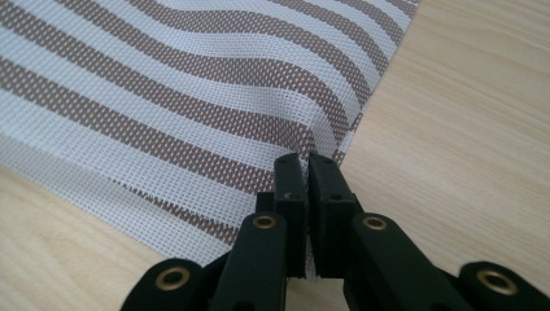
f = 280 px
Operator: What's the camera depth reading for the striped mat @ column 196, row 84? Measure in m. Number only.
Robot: 0.119
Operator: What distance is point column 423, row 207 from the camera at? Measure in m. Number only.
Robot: 0.119
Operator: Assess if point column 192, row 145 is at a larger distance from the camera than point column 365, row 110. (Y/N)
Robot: N
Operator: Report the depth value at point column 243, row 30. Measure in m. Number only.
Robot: 0.134
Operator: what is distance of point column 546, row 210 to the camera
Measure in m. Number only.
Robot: 0.122
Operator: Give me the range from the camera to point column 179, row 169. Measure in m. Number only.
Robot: 0.098
